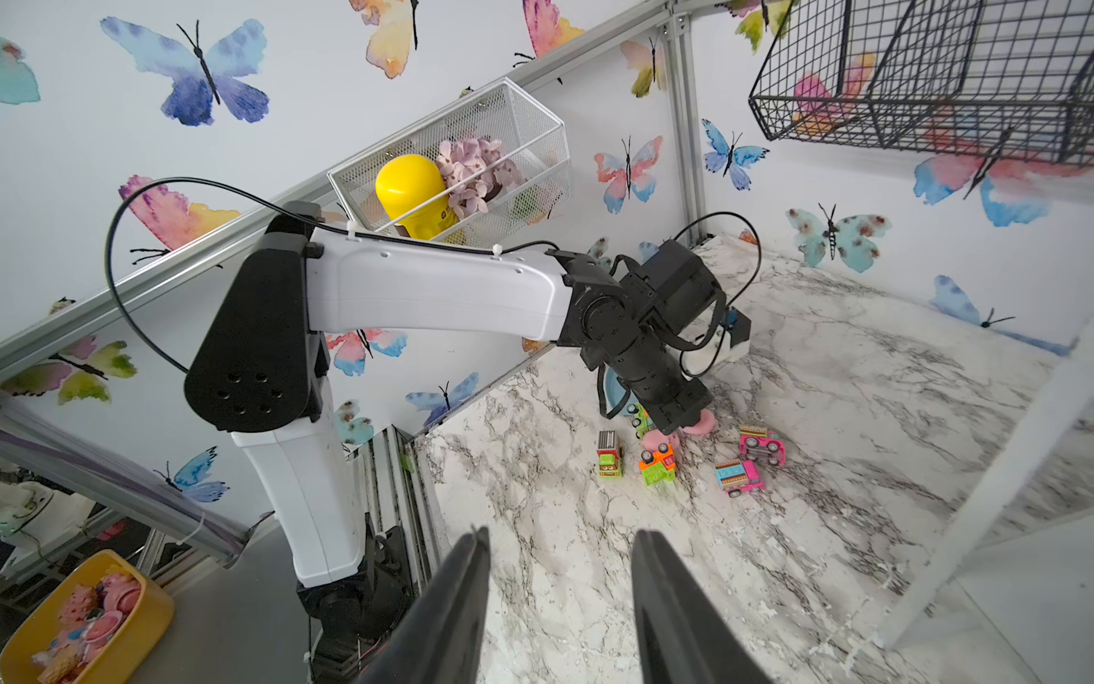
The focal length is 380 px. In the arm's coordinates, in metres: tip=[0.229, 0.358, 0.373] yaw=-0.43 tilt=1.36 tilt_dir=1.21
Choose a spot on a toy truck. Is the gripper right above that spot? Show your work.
Toy truck: pixel (761, 443)
Where the gripper would land: below the picture
Offset right in the picture ≈ 0.147 m
Offset up in the picture ≈ 0.236 m
Picture right, in the arm's axes = (cos(yaw), sin(yaw)) = (cos(-0.43), sin(-0.43)) = (0.909, -0.417)
Picture up, in the arm's axes = (-sin(yaw), cos(yaw)) = (0.417, 0.909)
Move = offset right · picture right + offset up · picture up = 0.147 · (0.909, -0.417) + 0.236 · (0.417, 0.909) = (0.232, 0.153) m
New position = tip + move = (0.229, 0.358) + (0.232, 0.153) = (0.461, 0.511) m
Distance to move = √(0.232² + 0.153²) = 0.278 m
Lined up (within 0.02 m)? 0.278 ≥ 0.02, so no
